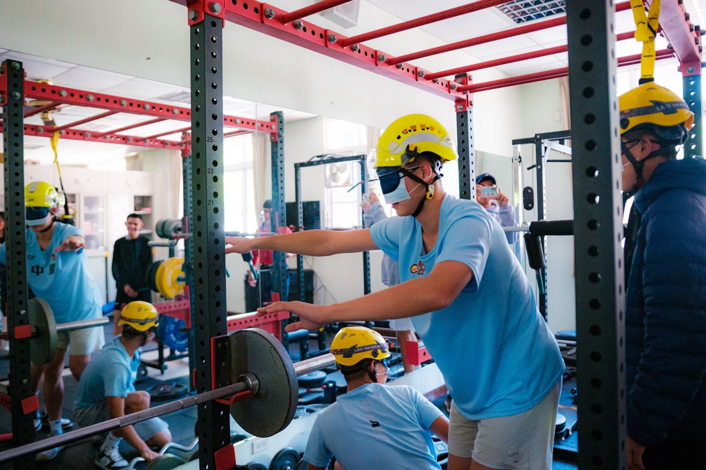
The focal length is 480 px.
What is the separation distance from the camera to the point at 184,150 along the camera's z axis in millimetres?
4137

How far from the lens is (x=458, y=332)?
1349mm

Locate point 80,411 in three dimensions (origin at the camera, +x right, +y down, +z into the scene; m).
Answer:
(-1.66, 1.07, 2.90)

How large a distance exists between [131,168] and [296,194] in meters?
1.43

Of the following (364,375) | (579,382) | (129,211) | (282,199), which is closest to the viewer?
(579,382)

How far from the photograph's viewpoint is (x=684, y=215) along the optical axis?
39.9 inches

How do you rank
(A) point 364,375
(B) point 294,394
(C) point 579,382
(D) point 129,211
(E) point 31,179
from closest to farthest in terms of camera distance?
(C) point 579,382
(B) point 294,394
(A) point 364,375
(E) point 31,179
(D) point 129,211

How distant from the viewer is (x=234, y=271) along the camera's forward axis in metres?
4.30

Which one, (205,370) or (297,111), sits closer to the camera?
(205,370)

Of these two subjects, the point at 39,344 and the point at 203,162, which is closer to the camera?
the point at 203,162

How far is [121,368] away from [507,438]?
2.43 meters

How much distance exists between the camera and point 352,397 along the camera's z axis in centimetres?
188

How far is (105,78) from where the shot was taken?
8.91 feet

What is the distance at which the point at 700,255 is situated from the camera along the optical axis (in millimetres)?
975

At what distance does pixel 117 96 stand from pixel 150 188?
149 cm

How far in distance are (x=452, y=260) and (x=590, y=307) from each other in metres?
0.37

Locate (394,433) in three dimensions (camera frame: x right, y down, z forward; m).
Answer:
(0.15, 0.74, 1.78)

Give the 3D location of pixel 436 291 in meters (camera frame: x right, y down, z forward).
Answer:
(0.18, 0.12, 1.04)

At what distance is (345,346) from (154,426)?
1921 mm

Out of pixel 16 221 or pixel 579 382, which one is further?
pixel 16 221

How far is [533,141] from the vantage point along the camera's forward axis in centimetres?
436

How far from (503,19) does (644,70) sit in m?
3.91

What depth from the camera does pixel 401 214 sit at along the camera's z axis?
1446 mm
